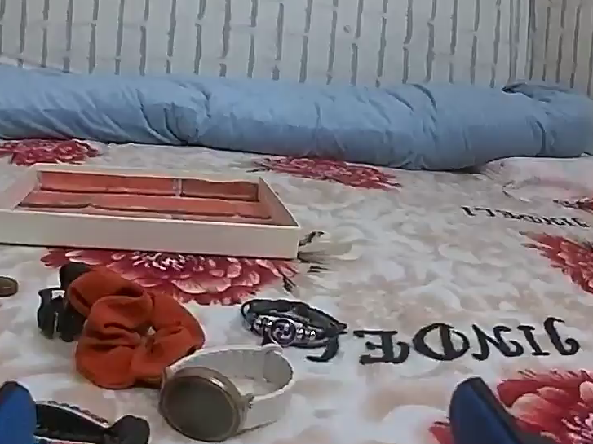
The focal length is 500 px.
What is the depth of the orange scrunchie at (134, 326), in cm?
29.2
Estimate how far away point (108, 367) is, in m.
0.276
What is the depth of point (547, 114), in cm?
103.3
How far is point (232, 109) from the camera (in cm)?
109.2
